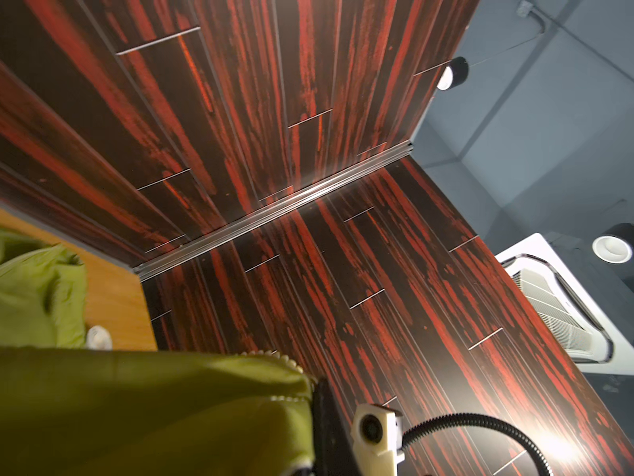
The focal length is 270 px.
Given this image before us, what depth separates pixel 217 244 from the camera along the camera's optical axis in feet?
2.635

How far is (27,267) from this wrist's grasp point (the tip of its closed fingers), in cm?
41.2

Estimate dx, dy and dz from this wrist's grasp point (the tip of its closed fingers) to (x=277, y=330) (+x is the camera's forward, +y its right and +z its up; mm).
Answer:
(622, -104, -183)

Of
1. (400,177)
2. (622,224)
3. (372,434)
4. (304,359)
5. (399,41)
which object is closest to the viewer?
(372,434)

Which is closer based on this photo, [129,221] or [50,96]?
[50,96]

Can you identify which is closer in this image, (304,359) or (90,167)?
(90,167)

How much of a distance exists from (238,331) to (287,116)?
1.712ft

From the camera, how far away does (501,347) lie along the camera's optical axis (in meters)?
0.716

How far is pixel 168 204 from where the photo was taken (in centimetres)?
60.3

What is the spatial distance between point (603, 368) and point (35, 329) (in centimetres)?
286.1

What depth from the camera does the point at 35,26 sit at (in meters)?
0.286

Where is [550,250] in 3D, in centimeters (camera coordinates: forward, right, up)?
(192.1, 162.3, -8.5)

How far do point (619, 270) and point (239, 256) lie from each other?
2651mm

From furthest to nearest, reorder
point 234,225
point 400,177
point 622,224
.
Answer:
1. point 622,224
2. point 400,177
3. point 234,225

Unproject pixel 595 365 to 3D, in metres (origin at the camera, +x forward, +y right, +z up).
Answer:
(1.909, 1.936, -0.830)

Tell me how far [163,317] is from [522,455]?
95.4 centimetres

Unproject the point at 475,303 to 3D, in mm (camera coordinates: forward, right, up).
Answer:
(754, 438, -170)

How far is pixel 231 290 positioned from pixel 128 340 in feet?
0.874

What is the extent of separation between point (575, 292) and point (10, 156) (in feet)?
8.863

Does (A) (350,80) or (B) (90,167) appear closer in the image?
(B) (90,167)

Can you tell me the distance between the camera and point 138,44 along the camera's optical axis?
34.1cm

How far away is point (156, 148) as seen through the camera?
1.546ft

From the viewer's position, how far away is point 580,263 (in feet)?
6.285

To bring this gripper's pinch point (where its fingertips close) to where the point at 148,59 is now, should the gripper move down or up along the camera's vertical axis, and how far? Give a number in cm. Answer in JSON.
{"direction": "up", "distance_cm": 28.0}

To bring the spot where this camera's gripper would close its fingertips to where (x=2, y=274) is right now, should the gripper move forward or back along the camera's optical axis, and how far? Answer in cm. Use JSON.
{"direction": "forward", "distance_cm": 18.1}

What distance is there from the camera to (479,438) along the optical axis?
64.4 centimetres

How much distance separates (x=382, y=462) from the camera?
22.6 centimetres
